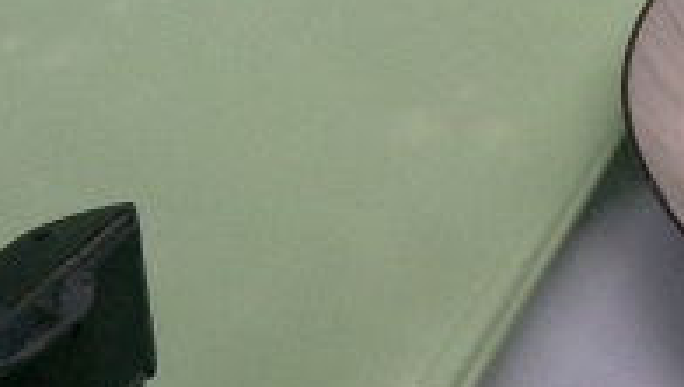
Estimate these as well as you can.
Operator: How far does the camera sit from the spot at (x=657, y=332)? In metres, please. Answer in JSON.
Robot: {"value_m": 0.175}
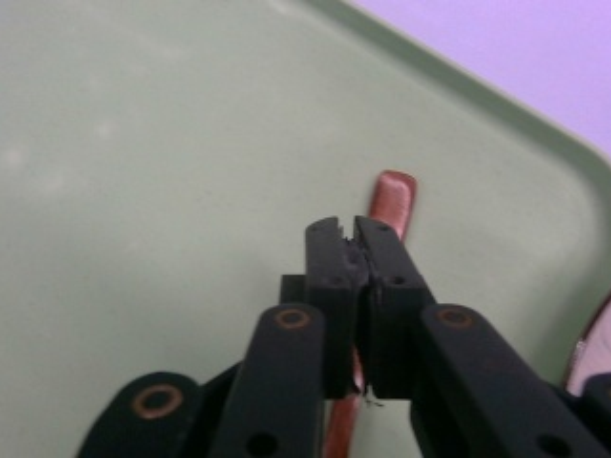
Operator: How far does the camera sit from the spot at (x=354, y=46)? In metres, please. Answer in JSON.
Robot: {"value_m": 0.187}
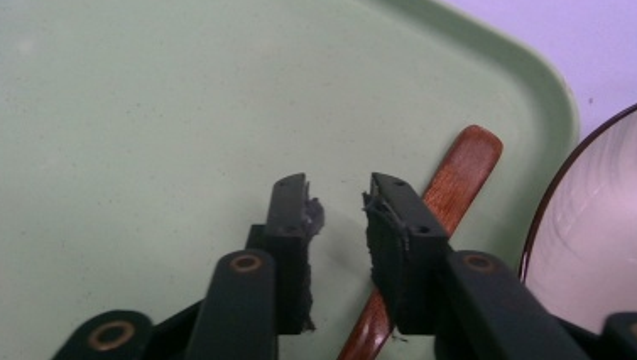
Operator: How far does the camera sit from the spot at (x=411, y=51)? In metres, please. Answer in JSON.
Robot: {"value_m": 0.153}
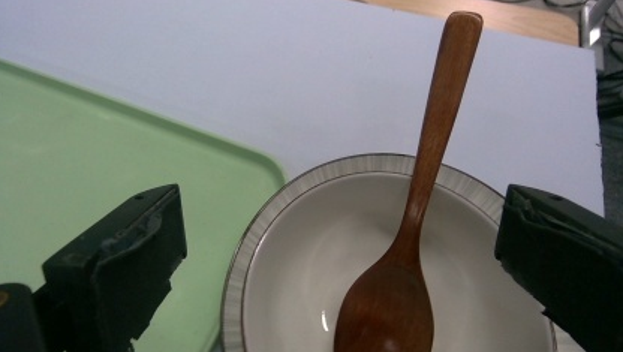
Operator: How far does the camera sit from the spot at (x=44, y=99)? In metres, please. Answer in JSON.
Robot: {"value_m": 0.284}
